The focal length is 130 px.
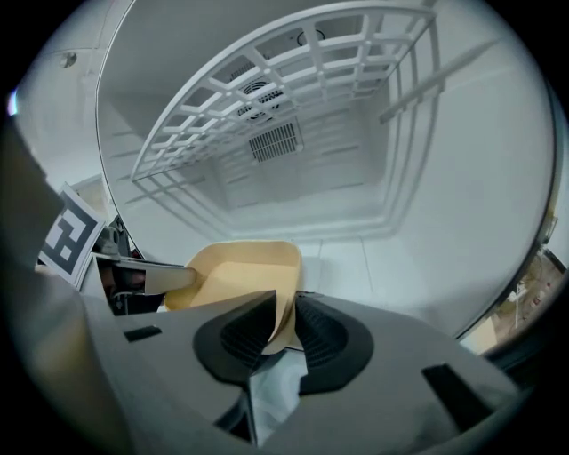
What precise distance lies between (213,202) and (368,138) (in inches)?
12.89

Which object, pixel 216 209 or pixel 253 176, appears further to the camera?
pixel 216 209

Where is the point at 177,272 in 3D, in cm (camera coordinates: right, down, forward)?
(-14.4, 6.1, 14.6)

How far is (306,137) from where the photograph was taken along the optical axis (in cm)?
19.0

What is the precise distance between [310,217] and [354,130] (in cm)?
16.6

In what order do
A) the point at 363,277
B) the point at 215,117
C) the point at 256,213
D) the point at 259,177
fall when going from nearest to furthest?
the point at 215,117 < the point at 363,277 < the point at 259,177 < the point at 256,213

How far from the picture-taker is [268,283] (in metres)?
0.154

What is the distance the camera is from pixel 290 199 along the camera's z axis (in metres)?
0.253

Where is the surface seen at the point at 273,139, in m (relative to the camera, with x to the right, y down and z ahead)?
(-0.020, -0.150, 0.208)

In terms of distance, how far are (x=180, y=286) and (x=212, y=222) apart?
0.562 feet

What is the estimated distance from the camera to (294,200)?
25.1 centimetres

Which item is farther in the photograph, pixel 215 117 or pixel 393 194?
pixel 393 194

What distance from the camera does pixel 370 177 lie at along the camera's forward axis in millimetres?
186

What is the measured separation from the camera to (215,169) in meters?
0.270

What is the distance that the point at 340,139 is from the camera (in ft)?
0.573

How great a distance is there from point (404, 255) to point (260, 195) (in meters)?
0.264

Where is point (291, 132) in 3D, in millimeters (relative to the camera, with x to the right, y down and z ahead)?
(10, -154, 193)

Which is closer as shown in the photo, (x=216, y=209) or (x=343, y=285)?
(x=343, y=285)

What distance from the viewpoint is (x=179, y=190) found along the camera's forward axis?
0.705 ft

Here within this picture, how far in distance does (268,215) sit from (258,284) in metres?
0.162

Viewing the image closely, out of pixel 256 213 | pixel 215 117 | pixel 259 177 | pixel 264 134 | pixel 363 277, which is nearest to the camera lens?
pixel 215 117

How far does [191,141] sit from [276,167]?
0.141 metres

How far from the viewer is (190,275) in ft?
0.509
